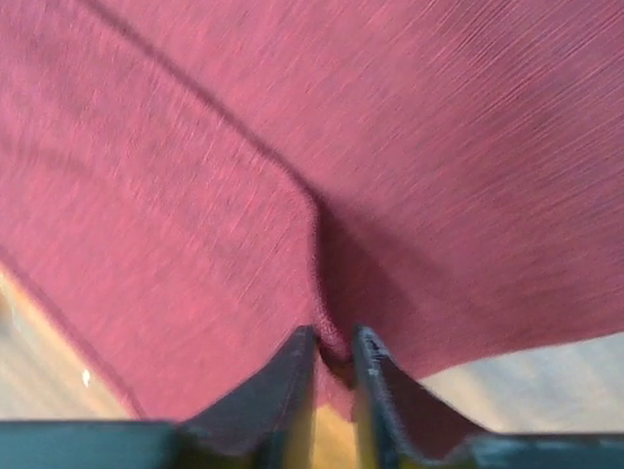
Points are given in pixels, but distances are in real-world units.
The spot at pixel (378, 158) and the spot at pixel (34, 128) sit about 5.7 inches from each other.
Relative to the camera, the spot at pixel (34, 128) sits at a depth of 8.5 inches.
Seen from the camera, the spot at pixel (389, 132) lies at a depth of 6.0 inches.
The spot at pixel (296, 427) is at a depth of 3.3 inches.
The distance of the spot at pixel (389, 132) from the spot at pixel (407, 356) is about 3.1 inches.
